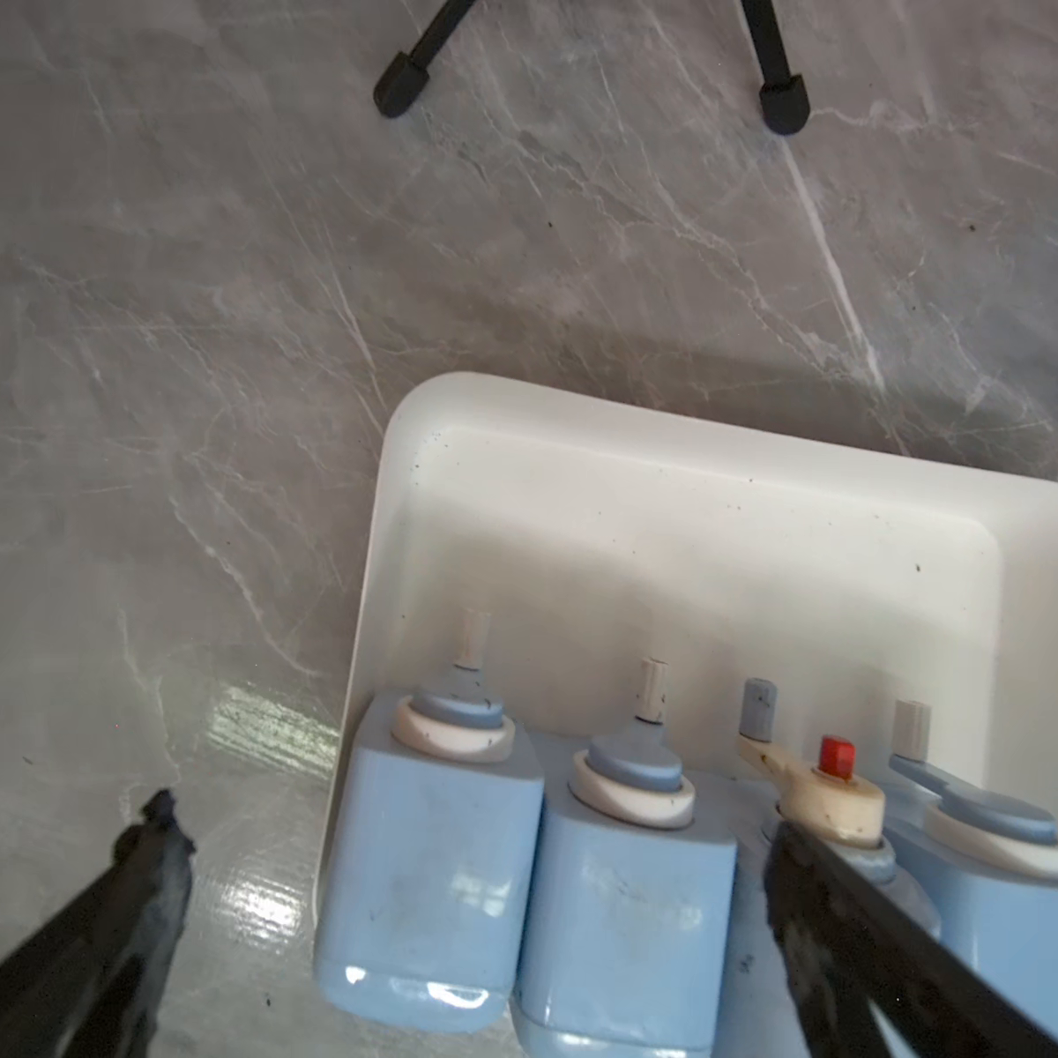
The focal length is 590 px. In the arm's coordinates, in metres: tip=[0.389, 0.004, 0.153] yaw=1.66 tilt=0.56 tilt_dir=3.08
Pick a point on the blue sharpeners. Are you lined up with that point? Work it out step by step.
Blue sharpeners: at (433, 870)
Where the gripper would land: (462, 745)
Error right in the picture ≈ -0.007 m
Error up in the picture ≈ -0.027 m
Picture right, in the arm's axes = (cos(yaw), sin(yaw)) = (cos(1.66), sin(1.66)) = (-0.089, 0.996)
Picture up, in the arm's axes = (-sin(yaw), cos(yaw)) = (-0.996, -0.089)
Move = error right × picture right + error up × picture up = -0.007 × (-0.089, 0.996) + (-0.027) × (-0.996, -0.089) = (0.028, -0.005) m
Goal = tip + move = (0.389, 0.004) + (0.028, -0.005) = (0.417, -0.001) m
Length of the move = √(0.028² + (-0.005)²) = 0.028 m
Lined up (within 0.02 m)? 0.028 ≥ 0.02, so no
